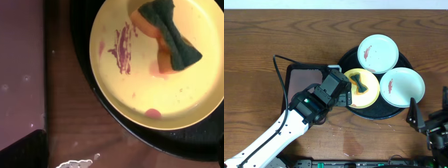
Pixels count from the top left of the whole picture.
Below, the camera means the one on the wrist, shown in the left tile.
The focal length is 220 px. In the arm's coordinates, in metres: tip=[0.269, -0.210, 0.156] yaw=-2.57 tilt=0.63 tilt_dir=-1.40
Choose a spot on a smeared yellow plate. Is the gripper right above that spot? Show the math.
Smeared yellow plate: at (185, 92)
Going straight down, the gripper lands at: (94, 110)
Offset right in the picture ≈ 0.111 m
Offset up in the picture ≈ 0.021 m
Picture right, in the arm's axes = (cos(yaw), sin(yaw)) = (cos(-2.57), sin(-2.57)) = (-0.841, -0.541)
Picture up, in the arm's axes = (-sin(yaw), cos(yaw)) = (0.541, -0.841)
Move = offset right * picture right + offset up * picture up = 0.111 * (-0.841, -0.541) + 0.021 * (0.541, -0.841) = (-0.082, -0.078) m
Goal = tip + move = (0.269, -0.210) + (-0.082, -0.078) = (0.187, -0.288) m
Length of the move = sqrt((-0.082)^2 + (-0.078)^2) = 0.113 m
Lined up (within 0.02 m)? 0.113 >= 0.02, so no
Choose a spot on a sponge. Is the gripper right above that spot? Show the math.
Sponge: at (169, 33)
Going straight down, the gripper lands at: (94, 110)
Offset right in the picture ≈ 0.075 m
Offset up in the picture ≈ 0.085 m
Picture right, in the arm's axes = (cos(yaw), sin(yaw)) = (cos(-2.57), sin(-2.57)) = (-0.841, -0.541)
Picture up, in the arm's axes = (-sin(yaw), cos(yaw)) = (0.541, -0.841)
Move = offset right * picture right + offset up * picture up = 0.075 * (-0.841, -0.541) + 0.085 * (0.541, -0.841) = (-0.017, -0.112) m
Goal = tip + move = (0.269, -0.210) + (-0.017, -0.112) = (0.252, -0.322) m
Length of the move = sqrt((-0.017)^2 + (-0.112)^2) = 0.113 m
Lined up (within 0.02 m)? 0.113 >= 0.02, so no
